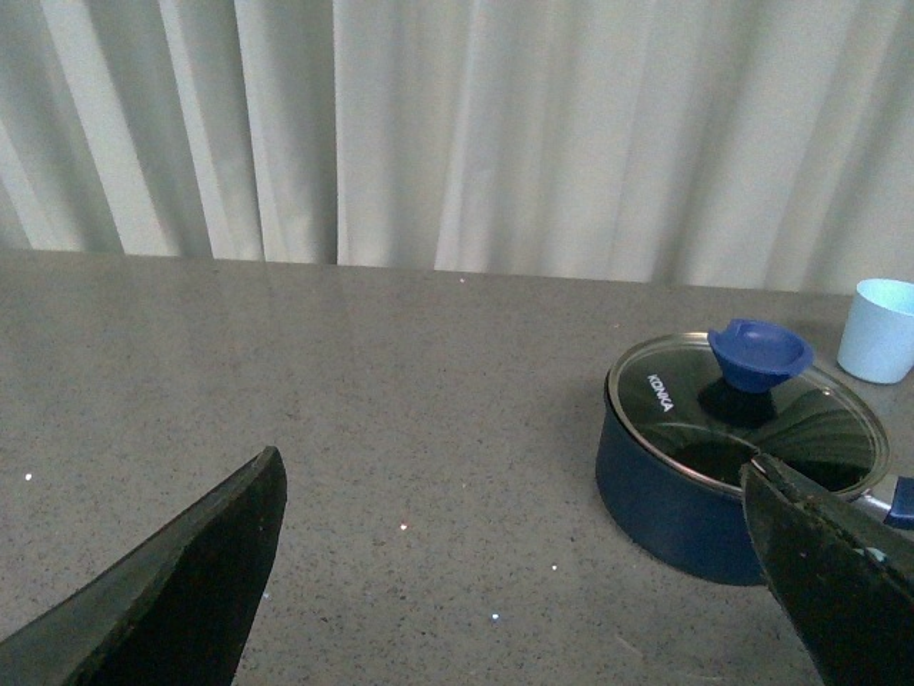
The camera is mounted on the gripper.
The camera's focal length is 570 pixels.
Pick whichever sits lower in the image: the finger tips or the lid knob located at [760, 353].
In the image, the finger tips appear lower than the lid knob located at [760, 353].
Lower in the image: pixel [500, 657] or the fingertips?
Pixel [500, 657] is lower in the image.
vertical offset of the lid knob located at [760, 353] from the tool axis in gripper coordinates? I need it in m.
Move 0.109 m down.
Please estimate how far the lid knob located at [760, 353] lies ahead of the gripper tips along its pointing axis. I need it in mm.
Close to 228 mm.
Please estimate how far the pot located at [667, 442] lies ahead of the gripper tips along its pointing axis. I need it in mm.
Close to 192 mm.
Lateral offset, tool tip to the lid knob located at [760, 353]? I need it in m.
Looks like 0.182 m to the right.
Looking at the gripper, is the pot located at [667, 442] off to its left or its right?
Right, that's it.
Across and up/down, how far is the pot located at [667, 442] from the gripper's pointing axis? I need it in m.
Shift 0.119 m to the right and 0.150 m down.
